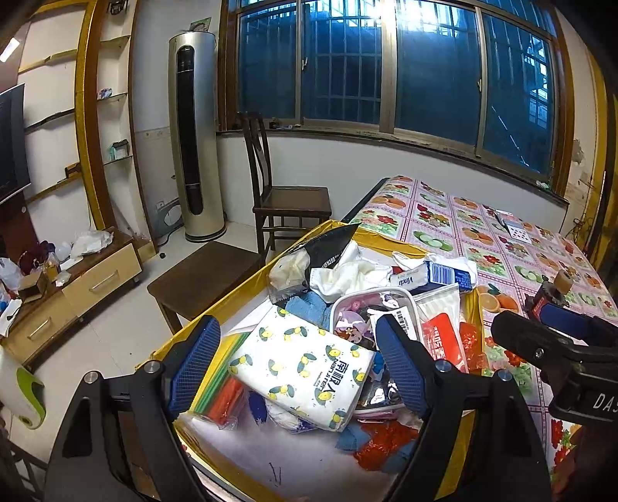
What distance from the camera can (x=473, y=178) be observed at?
1101 millimetres

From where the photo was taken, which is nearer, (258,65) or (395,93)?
(395,93)

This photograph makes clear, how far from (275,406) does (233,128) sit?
207.4 cm

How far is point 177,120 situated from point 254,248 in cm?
116.1

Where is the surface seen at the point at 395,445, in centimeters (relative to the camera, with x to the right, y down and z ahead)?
(6.2, 12.1, 10.4)

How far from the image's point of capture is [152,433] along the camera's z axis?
4.0 cm

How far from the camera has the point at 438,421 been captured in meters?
0.045

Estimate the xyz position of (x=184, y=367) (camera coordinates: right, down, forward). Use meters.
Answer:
(-0.040, 0.041, 0.071)

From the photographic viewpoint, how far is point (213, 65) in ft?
4.300

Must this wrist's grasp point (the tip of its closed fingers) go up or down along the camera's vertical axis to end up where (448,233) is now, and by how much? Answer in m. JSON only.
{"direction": "up", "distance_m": 0.079}

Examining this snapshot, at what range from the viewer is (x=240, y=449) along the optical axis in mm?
121

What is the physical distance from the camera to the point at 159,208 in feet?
5.925

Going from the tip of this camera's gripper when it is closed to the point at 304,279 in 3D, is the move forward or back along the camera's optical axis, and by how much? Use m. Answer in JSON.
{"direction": "forward", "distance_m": 0.072}

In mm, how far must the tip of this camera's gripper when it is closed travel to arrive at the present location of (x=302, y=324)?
12

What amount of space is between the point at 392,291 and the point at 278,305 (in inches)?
4.53

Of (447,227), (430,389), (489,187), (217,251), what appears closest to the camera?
(430,389)

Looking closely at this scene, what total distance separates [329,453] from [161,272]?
1.749 metres

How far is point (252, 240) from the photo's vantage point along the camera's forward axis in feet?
6.329

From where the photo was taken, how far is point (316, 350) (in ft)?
0.414

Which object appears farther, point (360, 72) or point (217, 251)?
point (360, 72)

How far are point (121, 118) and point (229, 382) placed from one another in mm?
1947

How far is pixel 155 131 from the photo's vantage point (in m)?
1.514

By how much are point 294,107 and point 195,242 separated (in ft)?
4.451

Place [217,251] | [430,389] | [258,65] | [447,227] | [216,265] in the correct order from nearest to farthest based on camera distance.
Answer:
[430,389]
[447,227]
[216,265]
[217,251]
[258,65]

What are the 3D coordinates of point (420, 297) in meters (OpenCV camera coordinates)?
(0.106, 0.038, 0.184)

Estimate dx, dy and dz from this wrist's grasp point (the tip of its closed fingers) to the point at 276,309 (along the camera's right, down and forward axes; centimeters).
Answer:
(-1.2, 0.0, 1.5)

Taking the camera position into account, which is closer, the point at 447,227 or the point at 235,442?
the point at 235,442
